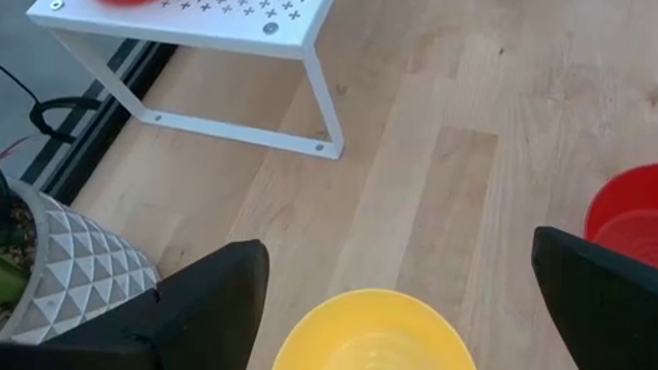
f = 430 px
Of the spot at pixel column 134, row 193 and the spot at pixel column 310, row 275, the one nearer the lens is the spot at pixel column 310, row 275.
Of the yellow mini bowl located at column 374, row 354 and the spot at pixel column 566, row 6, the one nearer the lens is the yellow mini bowl located at column 374, row 354.
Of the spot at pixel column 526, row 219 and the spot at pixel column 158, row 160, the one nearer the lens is the spot at pixel column 526, row 219.
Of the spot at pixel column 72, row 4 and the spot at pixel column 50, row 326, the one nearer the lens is the spot at pixel column 50, row 326.
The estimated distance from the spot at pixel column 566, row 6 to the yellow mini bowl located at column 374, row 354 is 363 millimetres.
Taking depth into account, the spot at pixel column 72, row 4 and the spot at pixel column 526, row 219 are 359 millimetres apart.
